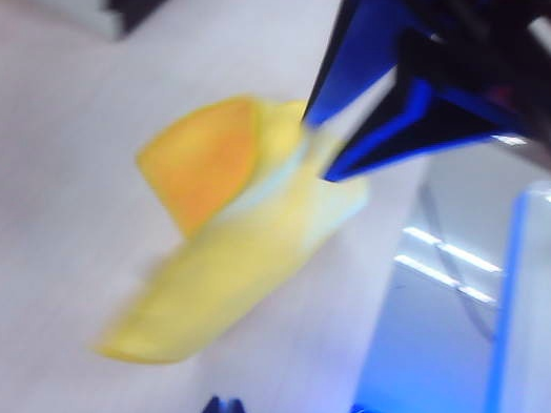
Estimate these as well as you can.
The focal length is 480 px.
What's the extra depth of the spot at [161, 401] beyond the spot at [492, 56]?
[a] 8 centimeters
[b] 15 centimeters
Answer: b
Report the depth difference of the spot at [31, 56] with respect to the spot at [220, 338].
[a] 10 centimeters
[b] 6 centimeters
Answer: a
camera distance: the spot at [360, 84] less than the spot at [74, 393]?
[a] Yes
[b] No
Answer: a
